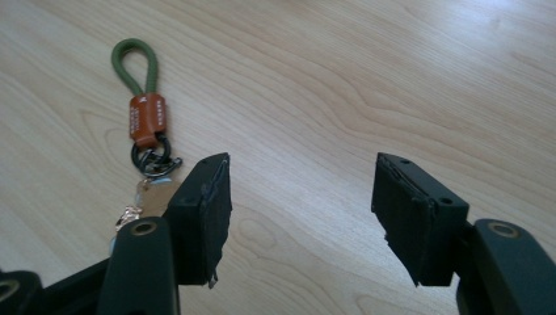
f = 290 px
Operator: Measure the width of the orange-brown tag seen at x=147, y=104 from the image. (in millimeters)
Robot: Around 24 mm across.
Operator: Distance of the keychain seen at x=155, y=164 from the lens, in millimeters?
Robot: Approximately 188 mm.
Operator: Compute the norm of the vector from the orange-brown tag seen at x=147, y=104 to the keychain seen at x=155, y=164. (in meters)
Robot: Roughly 0.044 m in a straight line.
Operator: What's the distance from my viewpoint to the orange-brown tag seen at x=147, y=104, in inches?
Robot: It's about 7.8 in away.
